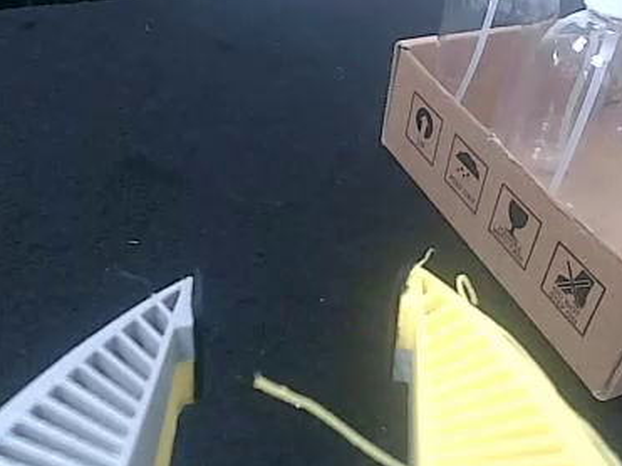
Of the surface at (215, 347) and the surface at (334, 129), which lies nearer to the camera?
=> the surface at (215, 347)
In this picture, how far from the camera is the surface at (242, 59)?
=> about 39.5 centimetres
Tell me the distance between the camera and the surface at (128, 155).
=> about 32.7 centimetres
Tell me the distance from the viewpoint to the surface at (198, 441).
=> about 23.1 centimetres
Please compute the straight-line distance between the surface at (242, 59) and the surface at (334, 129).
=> about 7.5 centimetres
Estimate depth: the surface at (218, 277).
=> about 28.0 centimetres
